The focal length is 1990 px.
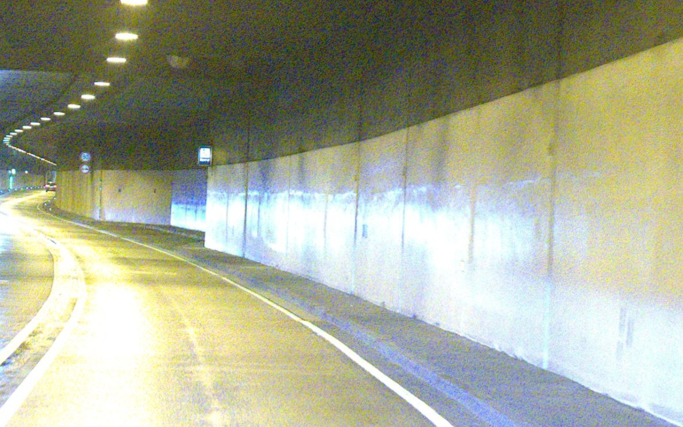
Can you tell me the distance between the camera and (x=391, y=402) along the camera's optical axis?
617 inches

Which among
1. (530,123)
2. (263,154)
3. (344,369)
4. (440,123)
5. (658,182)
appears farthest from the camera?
(263,154)

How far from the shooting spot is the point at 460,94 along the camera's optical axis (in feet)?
82.0

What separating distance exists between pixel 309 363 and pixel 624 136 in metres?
4.66

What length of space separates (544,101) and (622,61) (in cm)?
325

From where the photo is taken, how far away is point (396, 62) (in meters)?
31.8

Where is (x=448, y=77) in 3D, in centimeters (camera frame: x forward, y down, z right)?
(2621, -178, 141)

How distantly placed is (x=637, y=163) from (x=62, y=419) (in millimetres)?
4821

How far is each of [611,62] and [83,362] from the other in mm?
5907

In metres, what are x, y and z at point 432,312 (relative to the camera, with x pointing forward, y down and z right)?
(25.92, 1.28, 1.18)

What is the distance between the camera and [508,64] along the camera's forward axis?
21.6m

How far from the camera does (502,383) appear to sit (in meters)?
16.2

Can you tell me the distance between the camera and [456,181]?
25246mm

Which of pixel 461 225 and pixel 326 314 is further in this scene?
pixel 326 314

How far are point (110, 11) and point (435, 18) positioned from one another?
9988mm

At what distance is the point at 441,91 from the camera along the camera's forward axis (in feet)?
87.7

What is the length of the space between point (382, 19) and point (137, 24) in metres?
5.55

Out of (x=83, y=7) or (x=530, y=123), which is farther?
(x=83, y=7)

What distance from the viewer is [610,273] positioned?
16.4m

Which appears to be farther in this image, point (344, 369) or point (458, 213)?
point (458, 213)

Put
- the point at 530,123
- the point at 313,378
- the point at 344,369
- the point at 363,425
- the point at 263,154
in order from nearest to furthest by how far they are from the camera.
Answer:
the point at 363,425
the point at 313,378
the point at 344,369
the point at 530,123
the point at 263,154

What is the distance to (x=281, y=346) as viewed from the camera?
69.9 feet

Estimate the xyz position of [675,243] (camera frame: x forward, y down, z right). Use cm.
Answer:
(1429, 21, 238)
